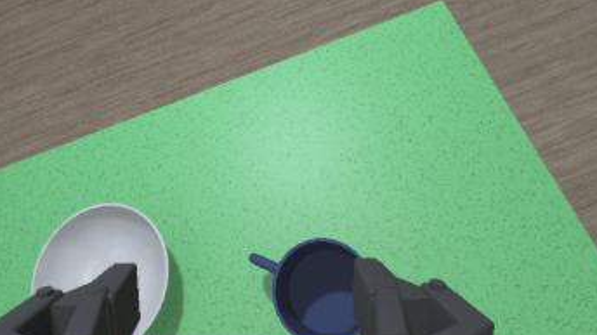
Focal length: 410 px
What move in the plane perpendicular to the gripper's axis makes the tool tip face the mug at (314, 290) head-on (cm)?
right by 5.6, down by 15.4

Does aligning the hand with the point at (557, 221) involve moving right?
yep

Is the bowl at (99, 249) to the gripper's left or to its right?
left

